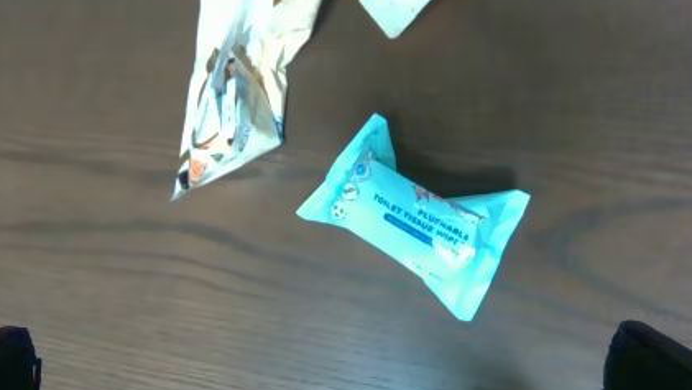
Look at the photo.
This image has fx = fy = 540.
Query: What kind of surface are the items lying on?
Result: They are lying on a dark brown surface with a wood grain look.
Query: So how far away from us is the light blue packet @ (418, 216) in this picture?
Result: Roughly 32.7 centimeters.
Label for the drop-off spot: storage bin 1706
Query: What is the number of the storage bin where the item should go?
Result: Bin 1706
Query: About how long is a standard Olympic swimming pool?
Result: 50 metres
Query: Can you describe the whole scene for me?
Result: A light blue packet of toilet tissue wipes lies on a brown surface. To its upper left is a pale, shiny wrapper with coloured printing, and part of another pale item shows at the top edge. Dark gripper tips are visible in the two bottom corners.
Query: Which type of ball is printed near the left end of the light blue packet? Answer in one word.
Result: Football
